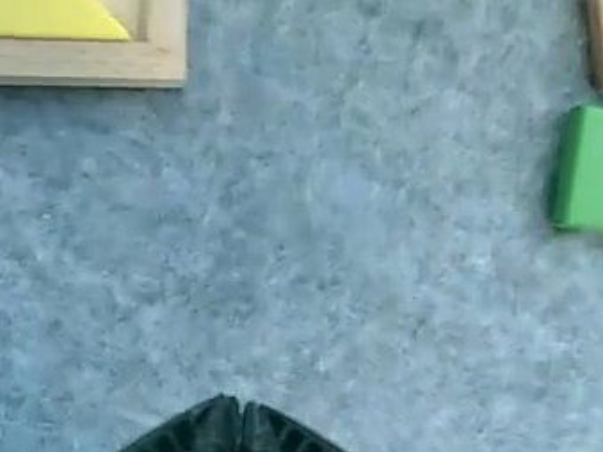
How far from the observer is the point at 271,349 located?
0.220m

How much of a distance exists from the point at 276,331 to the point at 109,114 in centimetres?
7.4

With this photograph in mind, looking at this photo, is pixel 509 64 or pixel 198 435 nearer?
pixel 198 435

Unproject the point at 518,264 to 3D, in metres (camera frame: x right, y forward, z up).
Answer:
(0.063, 0.234, -0.011)

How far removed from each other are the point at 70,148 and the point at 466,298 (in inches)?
4.65

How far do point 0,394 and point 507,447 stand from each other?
0.142 m

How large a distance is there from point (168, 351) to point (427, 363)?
0.074m

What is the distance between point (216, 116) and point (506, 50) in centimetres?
8.7

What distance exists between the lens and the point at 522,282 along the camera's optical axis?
23.4cm

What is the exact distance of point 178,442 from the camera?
0.112 metres

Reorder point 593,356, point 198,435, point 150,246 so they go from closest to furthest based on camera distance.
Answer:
point 198,435 → point 150,246 → point 593,356

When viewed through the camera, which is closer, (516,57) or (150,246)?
(150,246)

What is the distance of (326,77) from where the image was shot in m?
0.227

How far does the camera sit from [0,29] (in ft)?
0.674

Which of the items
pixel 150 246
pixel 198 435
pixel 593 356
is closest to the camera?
pixel 198 435

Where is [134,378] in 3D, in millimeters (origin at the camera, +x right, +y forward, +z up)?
(-45, 214, -41)

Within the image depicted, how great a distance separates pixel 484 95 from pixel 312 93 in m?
0.051

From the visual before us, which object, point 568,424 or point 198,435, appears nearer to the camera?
point 198,435

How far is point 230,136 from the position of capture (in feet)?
0.728

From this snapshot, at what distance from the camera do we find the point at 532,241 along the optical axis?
0.773 ft

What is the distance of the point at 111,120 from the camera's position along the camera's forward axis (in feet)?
0.711

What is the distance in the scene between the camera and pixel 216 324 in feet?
0.715

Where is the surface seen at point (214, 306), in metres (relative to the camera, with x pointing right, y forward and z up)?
(-0.024, 0.218, -0.022)
